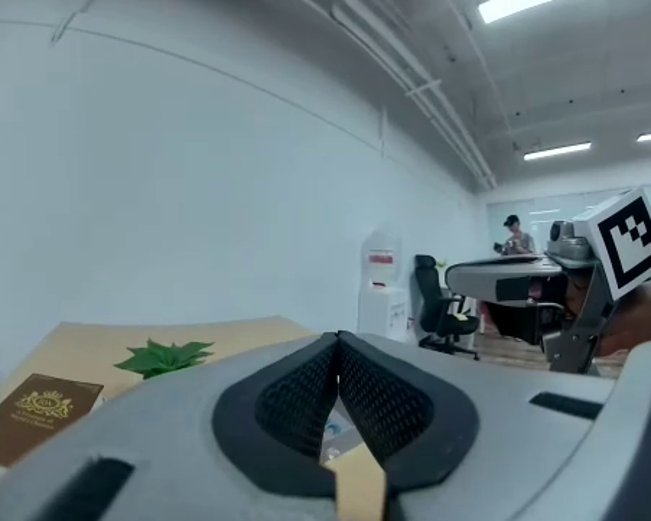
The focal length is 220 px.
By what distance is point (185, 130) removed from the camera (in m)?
0.87

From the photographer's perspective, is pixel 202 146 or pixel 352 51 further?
pixel 352 51

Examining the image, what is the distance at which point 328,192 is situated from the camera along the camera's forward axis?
1.50m

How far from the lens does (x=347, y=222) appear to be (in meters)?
1.63

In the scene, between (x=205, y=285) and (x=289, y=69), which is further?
(x=289, y=69)

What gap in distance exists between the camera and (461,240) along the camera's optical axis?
11.351ft

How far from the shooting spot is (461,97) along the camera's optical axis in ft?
8.66

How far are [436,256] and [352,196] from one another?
1709 millimetres

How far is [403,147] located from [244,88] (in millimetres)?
1830

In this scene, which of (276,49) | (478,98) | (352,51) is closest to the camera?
(276,49)

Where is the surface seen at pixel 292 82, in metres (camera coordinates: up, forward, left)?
(1.268, 1.244, 0.248)

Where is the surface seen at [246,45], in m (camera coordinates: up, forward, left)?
(1.412, 0.983, 0.549)

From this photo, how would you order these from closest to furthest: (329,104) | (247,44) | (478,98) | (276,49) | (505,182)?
1. (247,44)
2. (276,49)
3. (329,104)
4. (478,98)
5. (505,182)

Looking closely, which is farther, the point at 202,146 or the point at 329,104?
the point at 329,104

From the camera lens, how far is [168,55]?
2.350 ft

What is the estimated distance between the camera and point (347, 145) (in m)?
1.61

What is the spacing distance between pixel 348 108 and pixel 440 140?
2266 millimetres

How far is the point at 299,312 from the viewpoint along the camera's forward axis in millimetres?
1383

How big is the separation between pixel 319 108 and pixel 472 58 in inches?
101.57

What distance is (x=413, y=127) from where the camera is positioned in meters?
2.36

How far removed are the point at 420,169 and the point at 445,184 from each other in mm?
870

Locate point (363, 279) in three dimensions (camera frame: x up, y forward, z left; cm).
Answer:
(-15.5, 176.4, -30.3)

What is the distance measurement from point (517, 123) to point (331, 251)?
4.66 m
